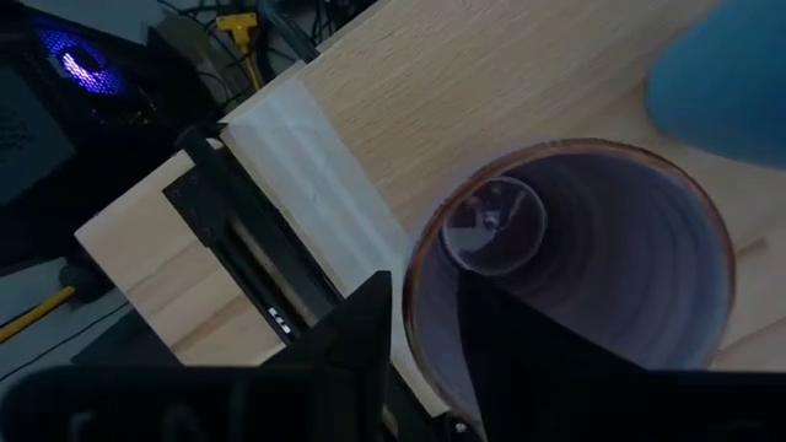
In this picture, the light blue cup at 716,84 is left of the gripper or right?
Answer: Right
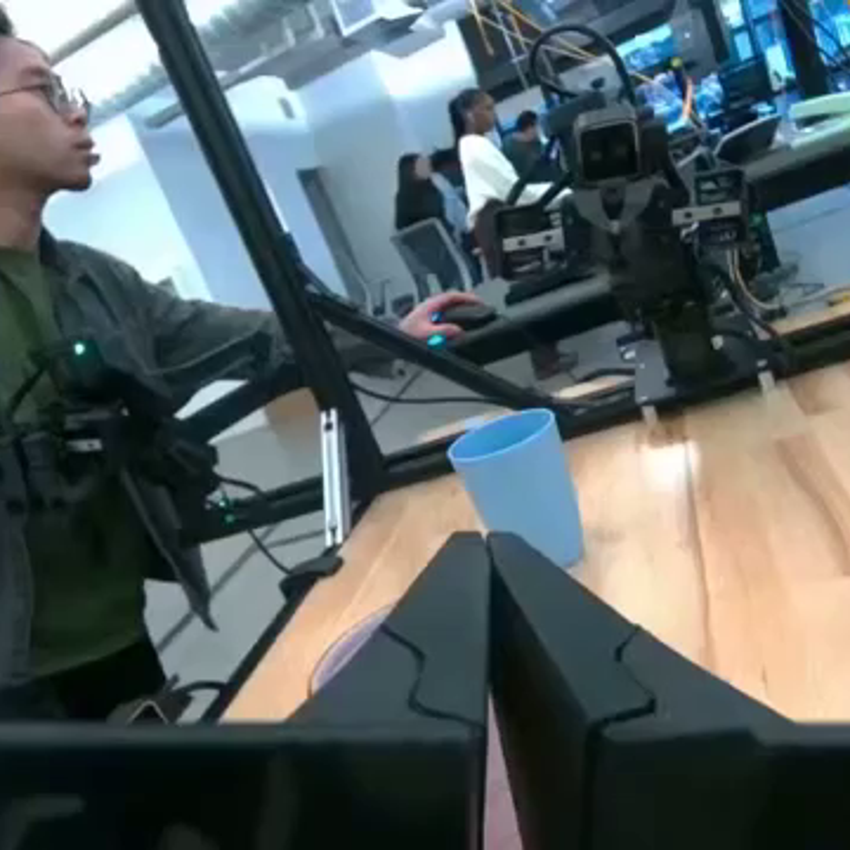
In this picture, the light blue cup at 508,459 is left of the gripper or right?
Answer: Right
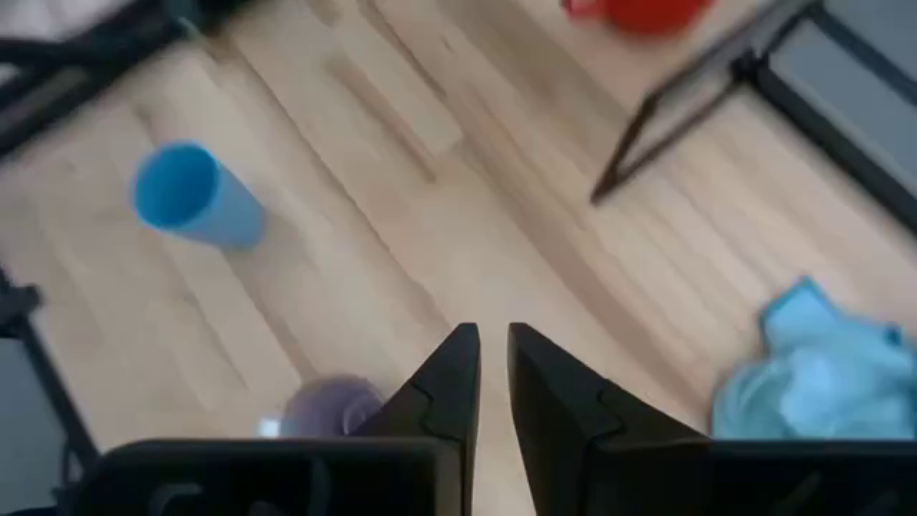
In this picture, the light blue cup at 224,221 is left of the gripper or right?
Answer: Left
